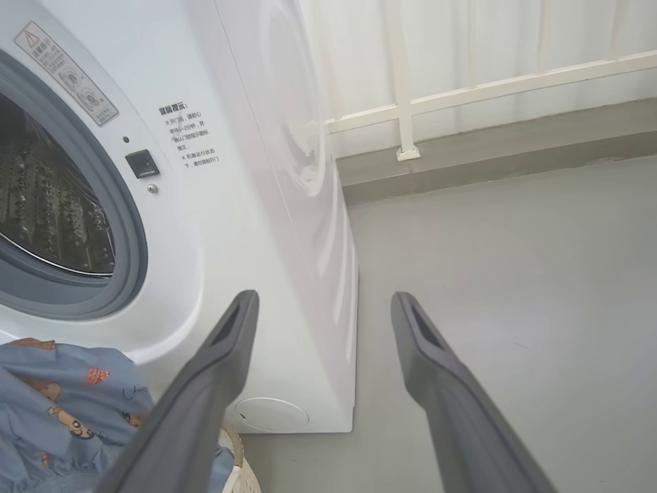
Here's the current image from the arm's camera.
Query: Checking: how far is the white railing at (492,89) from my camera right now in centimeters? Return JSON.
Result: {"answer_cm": 93.9}
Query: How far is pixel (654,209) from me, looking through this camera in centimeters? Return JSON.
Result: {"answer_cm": 75.8}
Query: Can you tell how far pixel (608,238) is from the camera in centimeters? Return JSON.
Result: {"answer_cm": 72.0}
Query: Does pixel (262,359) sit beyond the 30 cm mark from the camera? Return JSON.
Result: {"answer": true}
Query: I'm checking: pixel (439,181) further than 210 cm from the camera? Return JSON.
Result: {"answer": false}
